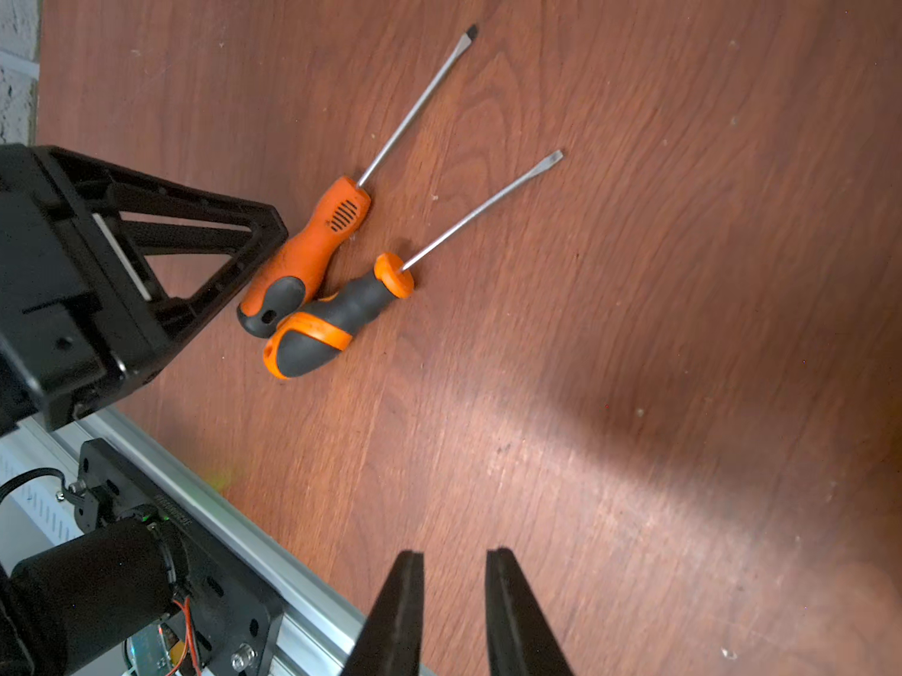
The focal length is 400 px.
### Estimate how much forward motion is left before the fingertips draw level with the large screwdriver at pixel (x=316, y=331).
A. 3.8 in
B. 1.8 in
A.

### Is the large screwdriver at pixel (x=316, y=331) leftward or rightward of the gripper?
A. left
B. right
A.

